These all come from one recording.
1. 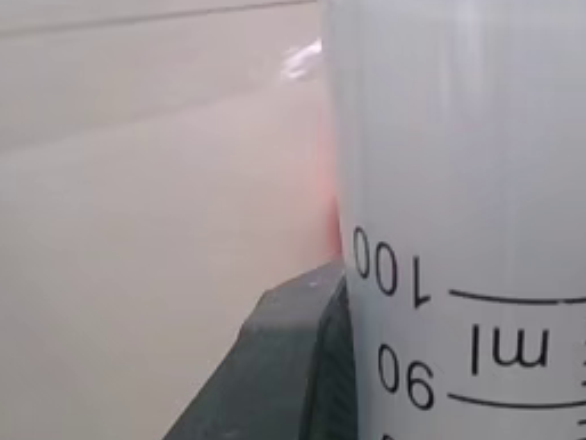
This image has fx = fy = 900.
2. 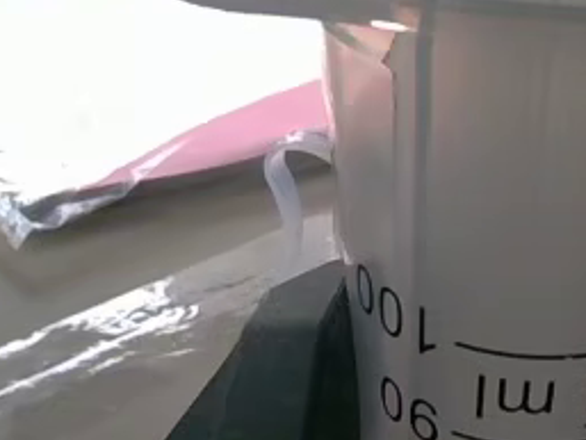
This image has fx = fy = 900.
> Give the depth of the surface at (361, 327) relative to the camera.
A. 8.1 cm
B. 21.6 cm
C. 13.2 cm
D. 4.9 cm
A.
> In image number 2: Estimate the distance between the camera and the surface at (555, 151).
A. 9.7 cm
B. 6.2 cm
B.
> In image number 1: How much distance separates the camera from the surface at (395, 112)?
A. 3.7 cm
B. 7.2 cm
B.
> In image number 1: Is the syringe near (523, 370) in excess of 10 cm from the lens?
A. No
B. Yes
A.
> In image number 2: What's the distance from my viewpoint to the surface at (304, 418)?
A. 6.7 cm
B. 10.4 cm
A.
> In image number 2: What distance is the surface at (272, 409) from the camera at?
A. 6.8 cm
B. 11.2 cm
A.
